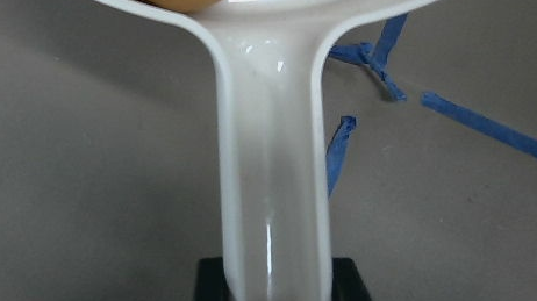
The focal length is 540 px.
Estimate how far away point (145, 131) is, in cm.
29.3
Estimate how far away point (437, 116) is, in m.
0.300
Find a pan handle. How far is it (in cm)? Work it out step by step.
Pixel: (270, 107)
Endpoints: (222, 204), (326, 201)
Size in the image = sqrt((326 - 222)^2 + (204 - 201)^2) = 104 px
Physical size: about 2.7 cm
Distance from the camera = focal length * physical size / size in the image = 540 * 2.7 / 104 = 14.0 cm
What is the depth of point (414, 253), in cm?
27.4
